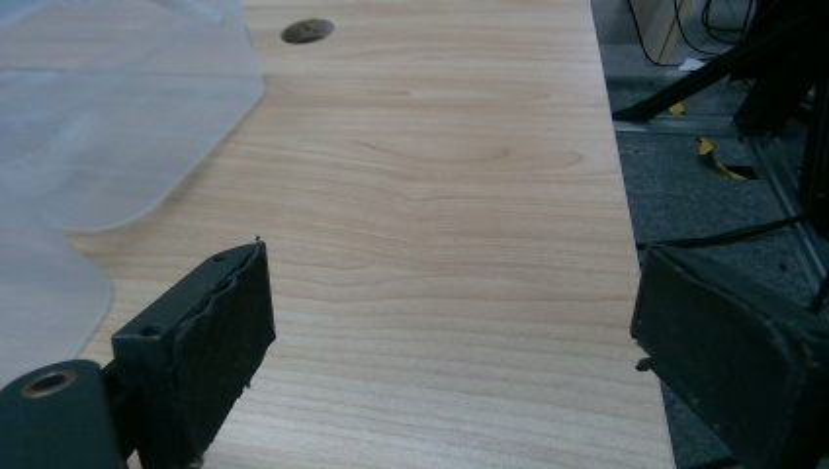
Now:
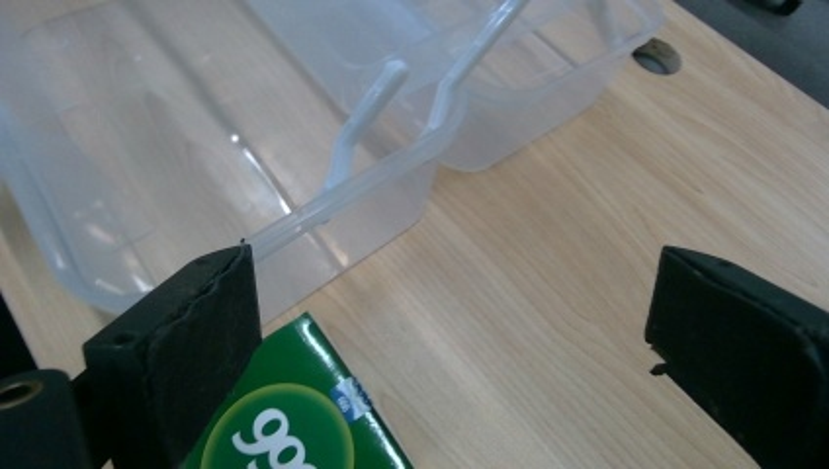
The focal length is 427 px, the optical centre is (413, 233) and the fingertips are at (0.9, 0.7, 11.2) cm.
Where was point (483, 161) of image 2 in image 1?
[146, 202]
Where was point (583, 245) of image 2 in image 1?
[319, 203]
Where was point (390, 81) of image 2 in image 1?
out of view
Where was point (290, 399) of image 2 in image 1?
out of view
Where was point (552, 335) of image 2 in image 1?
[333, 309]
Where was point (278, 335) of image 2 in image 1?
out of view
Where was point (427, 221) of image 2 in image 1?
[124, 303]
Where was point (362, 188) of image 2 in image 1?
out of view
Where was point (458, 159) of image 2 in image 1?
[100, 216]
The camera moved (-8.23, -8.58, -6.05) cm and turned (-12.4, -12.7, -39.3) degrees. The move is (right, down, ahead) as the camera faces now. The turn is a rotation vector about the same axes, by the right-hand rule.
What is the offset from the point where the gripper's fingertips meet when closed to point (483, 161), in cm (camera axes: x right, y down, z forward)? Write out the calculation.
Same point in image 1: (146, 202)
Lens distortion: small
Without the rotation = (146, 202) rotated by (12.4, 12.7, 39.3) degrees = (348, -12)
Shift in y = -12 − 161 = -173 px
Pixels from centre = -12 − 233 = -245 px
Depth = (focal length × move down − pixels from centre × move ahead) ÷ shift = (427 × (-8.58) − (-245) × (-6.05)) ÷ (-173) = (-3663.66 − 1482.25) ÷ (-173) = -5145.91 ÷ (-173) = 29.7 cm
Right of the camera = (x − centre x) × depth ÷ focal length = (483 − 413) × 29.7 ÷ 427 = 4.9 cm
Down from the camera = (y − centre y) × depth ÷ focal length = (161 − 233) × 29.7 ÷ 427 = -5.0 cm
Offset = (right, down, depth) − fingertips = (4.9, -5.0, 29.7) − (0.9, 0.7, 11.2) = (4.0, -5.7, 18.5) cm
Between the fingers? no
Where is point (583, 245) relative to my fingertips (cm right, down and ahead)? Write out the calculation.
Same point in image 1: (319, 203)
Lens distortion: small
Without the rotation = (319, 203) rotated by (12.4, 12.7, 39.3) degrees = (479, 92)
Shift in y = 92 − 245 = -153 px
Pixels from centre = 92 − 233 = -141 px
Depth = (focal length × move down − pixels from centre × move ahead) ÷ shift = (427 × (-8.58) − (-141) × (-6.05)) ÷ (-153) = (-3663.66 − 853.05) ÷ (-153) = -4516.71 ÷ (-153) = 29.5 cm
Right of the camera = (x − centre x) × depth ÷ focal length = (583 − 413) × 29.5 ÷ 427 = 11.7 cm
Down from the camera = (y − centre y) × depth ÷ focal length = (245 − 233) × 29.5 ÷ 427 = 0.8 cm
Offset = (right, down, depth) − fingertips = (11.7, 0.8, 29.5) − (0.9, 0.7, 11.2) = (10.8, 0.1, 18.3) cm
Between the fingers? no
